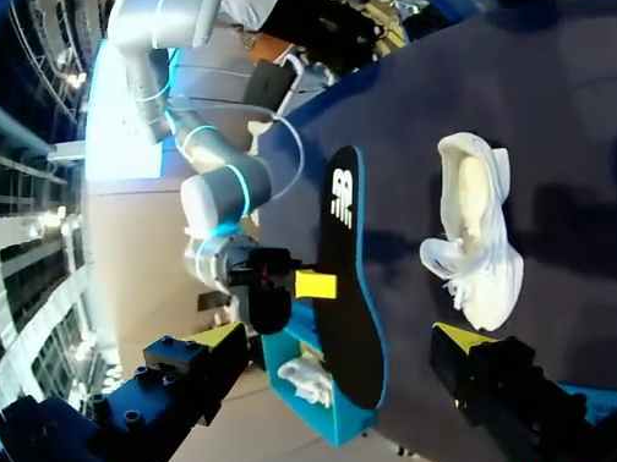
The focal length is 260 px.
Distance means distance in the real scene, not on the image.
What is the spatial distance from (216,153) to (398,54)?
43.8 cm

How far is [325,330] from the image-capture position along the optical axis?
0.252m

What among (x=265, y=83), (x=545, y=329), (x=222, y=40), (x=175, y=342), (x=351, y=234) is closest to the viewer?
(x=175, y=342)

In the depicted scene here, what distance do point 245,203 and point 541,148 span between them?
496 mm

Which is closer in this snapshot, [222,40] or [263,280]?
[263,280]

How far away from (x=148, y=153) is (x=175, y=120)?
142.5 cm

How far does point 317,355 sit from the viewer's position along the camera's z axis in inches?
29.68

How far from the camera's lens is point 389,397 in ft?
1.696

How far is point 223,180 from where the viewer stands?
426 mm

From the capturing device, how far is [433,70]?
378 millimetres

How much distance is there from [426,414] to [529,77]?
26.99 inches

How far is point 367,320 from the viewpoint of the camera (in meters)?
0.203

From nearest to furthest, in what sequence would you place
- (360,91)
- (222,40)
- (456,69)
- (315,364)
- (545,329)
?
(545,329) → (456,69) → (360,91) → (315,364) → (222,40)

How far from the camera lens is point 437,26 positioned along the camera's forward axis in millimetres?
749

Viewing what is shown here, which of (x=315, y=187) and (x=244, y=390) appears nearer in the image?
(x=315, y=187)

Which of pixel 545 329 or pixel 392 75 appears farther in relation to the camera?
pixel 392 75

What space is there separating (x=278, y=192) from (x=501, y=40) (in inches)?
31.69

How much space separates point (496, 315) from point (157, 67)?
0.730m

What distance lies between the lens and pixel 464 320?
14.53 inches

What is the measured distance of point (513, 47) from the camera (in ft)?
0.772

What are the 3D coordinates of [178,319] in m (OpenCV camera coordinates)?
(-1.368, 0.901, 2.327)

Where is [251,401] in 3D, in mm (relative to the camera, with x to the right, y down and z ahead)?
(-579, 1581, 2002)

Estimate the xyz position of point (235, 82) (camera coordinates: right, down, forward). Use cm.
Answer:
(-62.5, -119.5, 180.2)
